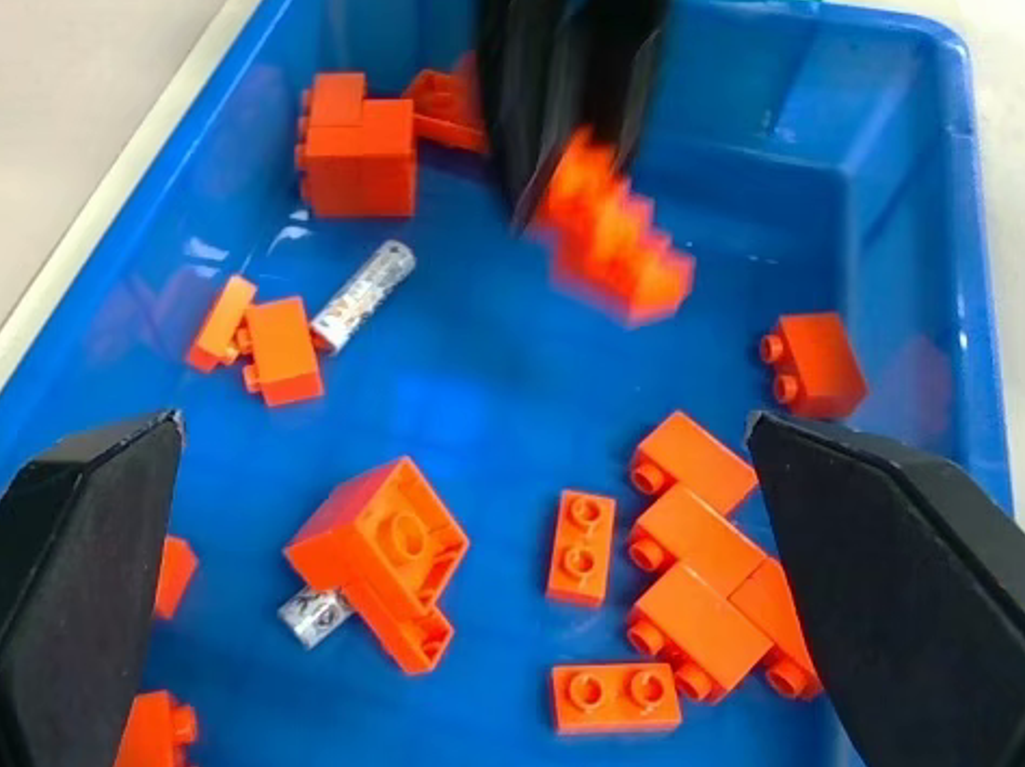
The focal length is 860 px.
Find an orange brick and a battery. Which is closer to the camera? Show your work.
Orange brick: at (597, 698), depth ≈ 20.2 cm
Battery: at (390, 264), depth ≈ 27.5 cm
Compare the depths: 20.2 < 27.5
Closer: orange brick
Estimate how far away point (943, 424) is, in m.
0.196
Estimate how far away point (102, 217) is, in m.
0.309
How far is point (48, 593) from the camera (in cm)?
6.5
